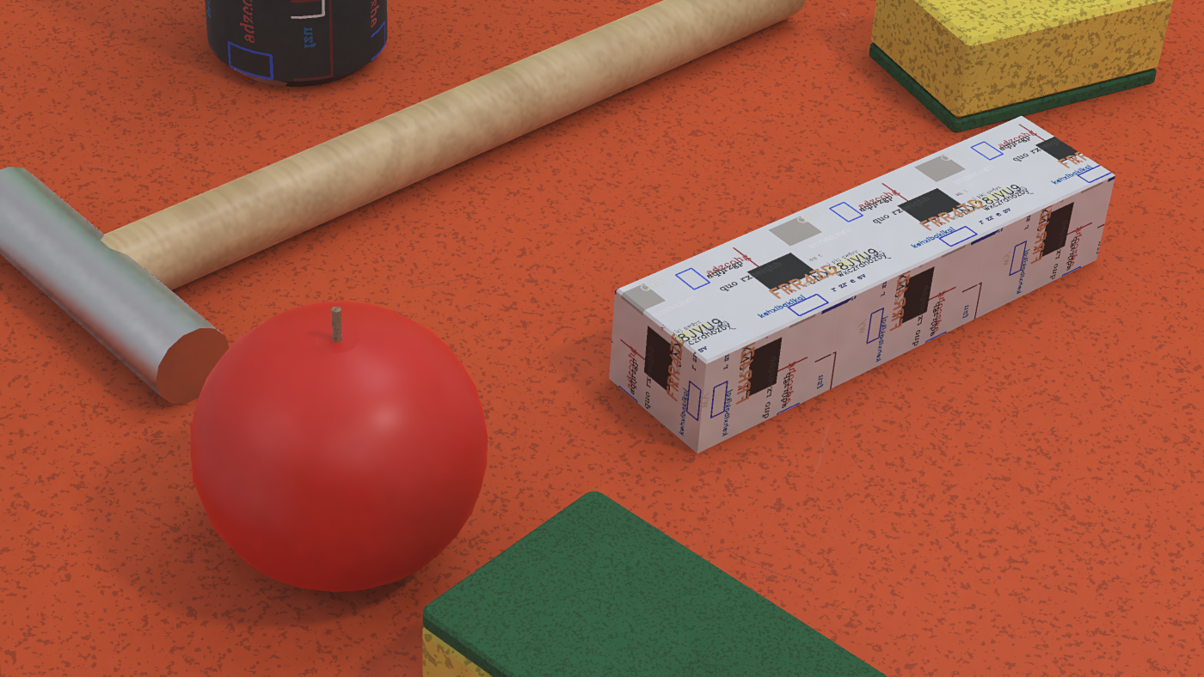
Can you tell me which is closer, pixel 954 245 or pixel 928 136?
pixel 954 245

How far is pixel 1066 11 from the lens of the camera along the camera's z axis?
859 mm

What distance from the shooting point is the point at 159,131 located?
83.8cm

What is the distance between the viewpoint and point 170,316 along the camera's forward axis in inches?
28.01

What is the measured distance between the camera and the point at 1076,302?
0.79m

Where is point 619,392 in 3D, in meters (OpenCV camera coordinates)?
(0.006, 0.017, 0.736)

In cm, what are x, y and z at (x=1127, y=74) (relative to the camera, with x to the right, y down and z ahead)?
(19.9, -10.0, 88.7)

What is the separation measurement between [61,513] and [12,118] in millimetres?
214

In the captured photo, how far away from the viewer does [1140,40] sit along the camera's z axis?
2.886 ft

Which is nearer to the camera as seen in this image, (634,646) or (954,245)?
(634,646)

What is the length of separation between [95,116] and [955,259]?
0.32 m

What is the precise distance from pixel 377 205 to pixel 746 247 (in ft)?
0.47

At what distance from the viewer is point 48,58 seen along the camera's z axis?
2.862 feet

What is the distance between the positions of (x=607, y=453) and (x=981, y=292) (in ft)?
0.47

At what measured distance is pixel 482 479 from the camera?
2.124 feet

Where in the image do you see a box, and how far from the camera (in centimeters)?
[855,281], 72.6 centimeters

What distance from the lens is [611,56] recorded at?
85.2cm

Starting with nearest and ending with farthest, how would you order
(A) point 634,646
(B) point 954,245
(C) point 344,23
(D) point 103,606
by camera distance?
1. (A) point 634,646
2. (D) point 103,606
3. (B) point 954,245
4. (C) point 344,23
